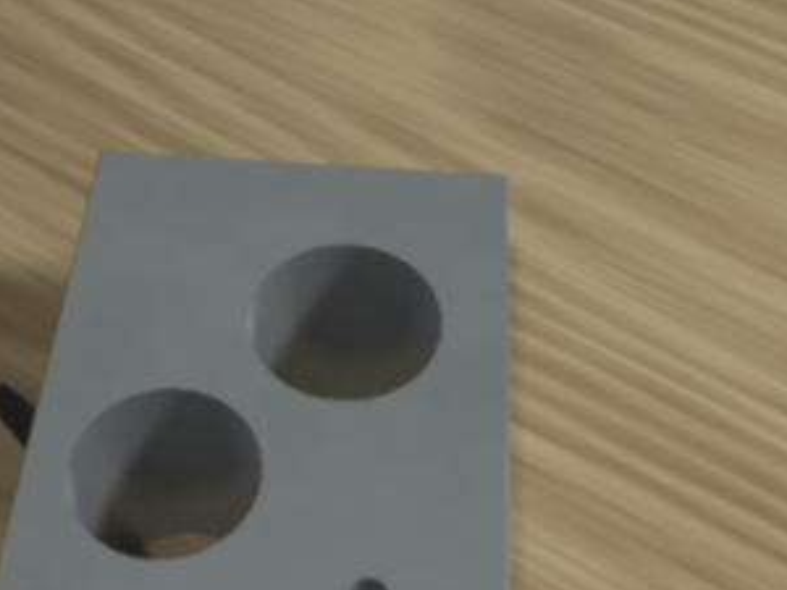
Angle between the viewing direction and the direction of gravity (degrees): 38
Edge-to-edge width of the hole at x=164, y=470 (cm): 5
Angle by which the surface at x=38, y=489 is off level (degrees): 0
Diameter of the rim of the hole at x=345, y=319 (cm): 5
